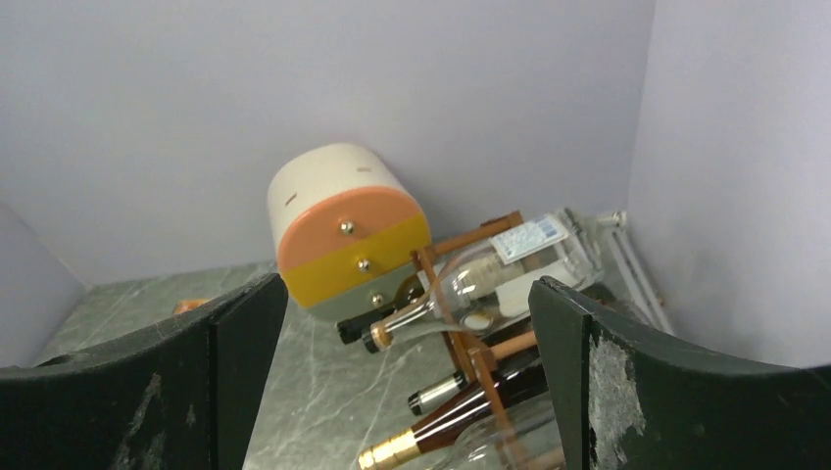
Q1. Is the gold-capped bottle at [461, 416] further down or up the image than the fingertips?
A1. In the image, the gold-capped bottle at [461, 416] appears further down.

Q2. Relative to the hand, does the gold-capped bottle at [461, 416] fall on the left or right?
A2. right

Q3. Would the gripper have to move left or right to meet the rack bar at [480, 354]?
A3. Should be right.

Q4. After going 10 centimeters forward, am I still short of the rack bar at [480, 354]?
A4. No.

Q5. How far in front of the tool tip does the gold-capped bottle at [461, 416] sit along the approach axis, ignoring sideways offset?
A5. Looks like 5.1 centimeters.

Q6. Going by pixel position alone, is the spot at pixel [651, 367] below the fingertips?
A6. Yes.

